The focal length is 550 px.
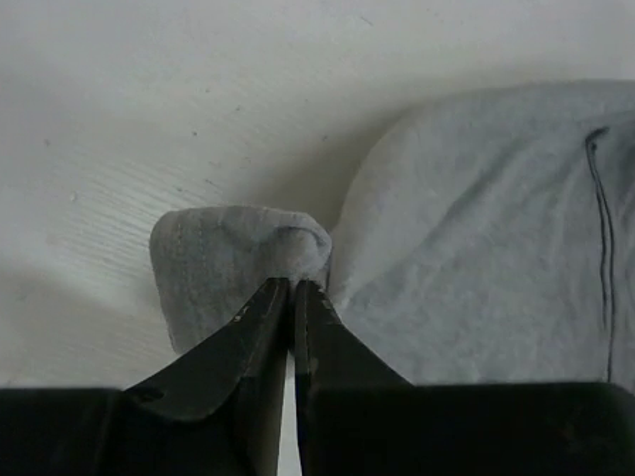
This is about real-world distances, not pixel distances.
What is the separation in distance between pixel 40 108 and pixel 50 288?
0.08 m

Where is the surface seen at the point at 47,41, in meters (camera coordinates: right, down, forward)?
(-0.116, -0.084, 0.232)

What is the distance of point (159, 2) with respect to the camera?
0.26 meters

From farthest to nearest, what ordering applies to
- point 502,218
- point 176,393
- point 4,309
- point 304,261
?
point 502,218
point 4,309
point 304,261
point 176,393

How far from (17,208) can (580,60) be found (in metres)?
0.46

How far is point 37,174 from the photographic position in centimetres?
22.6

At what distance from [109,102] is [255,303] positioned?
16.6 centimetres

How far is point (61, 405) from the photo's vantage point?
3.4 cm

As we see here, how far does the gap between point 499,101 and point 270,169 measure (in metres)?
0.19

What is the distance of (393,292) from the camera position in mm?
328

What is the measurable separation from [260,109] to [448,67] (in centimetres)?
15.8

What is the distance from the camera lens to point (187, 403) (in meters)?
0.07

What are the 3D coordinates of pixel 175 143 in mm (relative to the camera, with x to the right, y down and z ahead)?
(-68, -45, 261)

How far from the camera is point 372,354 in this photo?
0.09 meters

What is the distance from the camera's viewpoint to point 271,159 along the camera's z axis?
291mm

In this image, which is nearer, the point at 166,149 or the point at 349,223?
the point at 166,149

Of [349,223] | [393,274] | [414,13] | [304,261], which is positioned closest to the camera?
[304,261]

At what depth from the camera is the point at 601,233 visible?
18.54 inches

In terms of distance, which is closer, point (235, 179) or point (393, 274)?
point (235, 179)

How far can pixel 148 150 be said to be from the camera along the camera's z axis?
0.25m

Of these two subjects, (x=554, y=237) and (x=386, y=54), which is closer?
(x=386, y=54)

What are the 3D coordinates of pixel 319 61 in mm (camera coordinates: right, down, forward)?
(1, -101, 315)

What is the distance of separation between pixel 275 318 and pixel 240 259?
0.04 meters
